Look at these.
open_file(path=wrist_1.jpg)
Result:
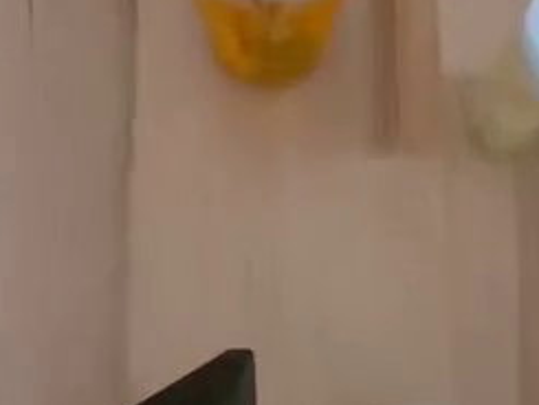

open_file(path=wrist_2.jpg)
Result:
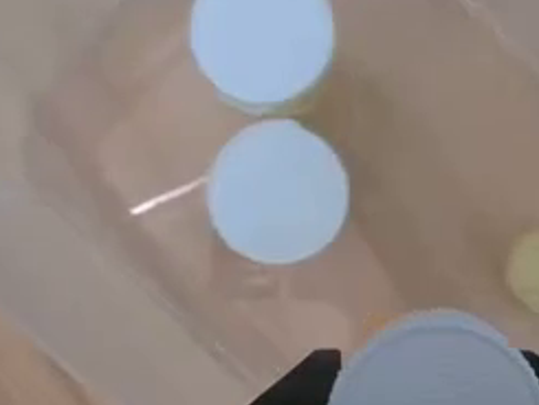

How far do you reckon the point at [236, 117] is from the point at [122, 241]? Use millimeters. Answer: 48mm.
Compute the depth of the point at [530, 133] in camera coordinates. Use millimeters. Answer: 195mm.
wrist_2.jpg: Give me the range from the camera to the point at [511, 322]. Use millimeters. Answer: 197mm.
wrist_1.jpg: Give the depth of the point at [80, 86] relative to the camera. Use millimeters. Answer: 222mm.
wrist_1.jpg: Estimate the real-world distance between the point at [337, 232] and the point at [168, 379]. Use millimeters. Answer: 63mm.
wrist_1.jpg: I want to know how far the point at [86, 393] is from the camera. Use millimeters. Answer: 200mm.
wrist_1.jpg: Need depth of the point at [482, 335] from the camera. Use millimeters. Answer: 202mm.
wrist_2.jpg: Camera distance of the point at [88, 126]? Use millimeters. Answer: 209mm.
